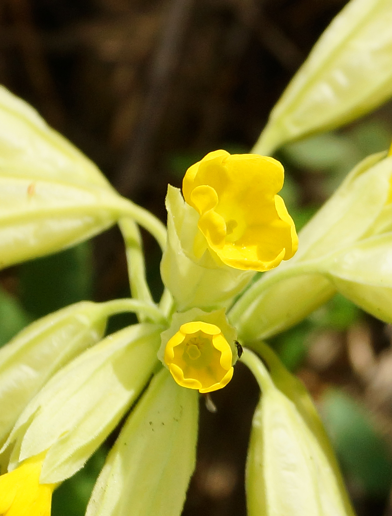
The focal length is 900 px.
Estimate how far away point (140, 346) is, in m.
0.080
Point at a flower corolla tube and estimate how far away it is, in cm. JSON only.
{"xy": [241, 209], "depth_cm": 7.3}
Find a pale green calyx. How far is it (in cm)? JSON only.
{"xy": [85, 403], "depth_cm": 7.6}
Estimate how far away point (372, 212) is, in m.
0.084
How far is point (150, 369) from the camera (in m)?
0.080
